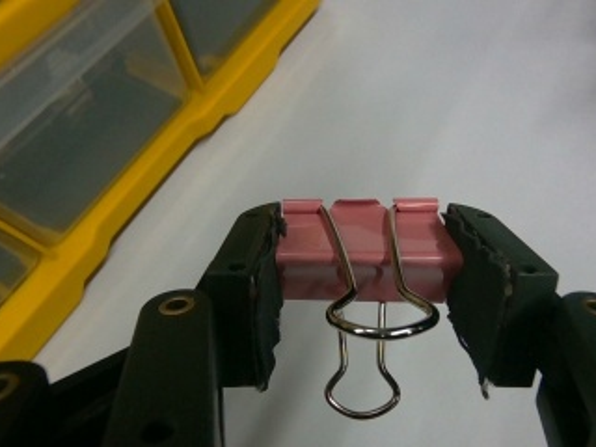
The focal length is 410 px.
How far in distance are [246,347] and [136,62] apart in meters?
0.178

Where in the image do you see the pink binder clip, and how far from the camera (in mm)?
(360, 250), 82 mm

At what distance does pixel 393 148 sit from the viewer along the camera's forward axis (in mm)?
246

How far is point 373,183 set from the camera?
236 mm

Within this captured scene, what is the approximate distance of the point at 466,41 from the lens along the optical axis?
281mm

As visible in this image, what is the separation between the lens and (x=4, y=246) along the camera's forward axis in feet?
0.606

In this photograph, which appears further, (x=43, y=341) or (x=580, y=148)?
(x=580, y=148)

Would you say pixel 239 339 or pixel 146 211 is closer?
pixel 239 339

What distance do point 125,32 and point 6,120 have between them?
5.8 centimetres

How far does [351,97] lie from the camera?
0.267 meters

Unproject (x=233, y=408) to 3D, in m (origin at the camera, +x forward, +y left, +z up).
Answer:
(0.189, 0.029, -0.086)

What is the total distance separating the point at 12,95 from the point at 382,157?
179mm

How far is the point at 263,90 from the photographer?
277 mm

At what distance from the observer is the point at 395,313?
7.89 inches

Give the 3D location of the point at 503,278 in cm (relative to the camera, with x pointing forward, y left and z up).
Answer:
(6.2, -3.3, -0.9)

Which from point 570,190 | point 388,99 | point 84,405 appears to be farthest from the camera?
point 388,99

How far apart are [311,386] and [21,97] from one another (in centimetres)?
16.6

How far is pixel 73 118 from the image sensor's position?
186mm
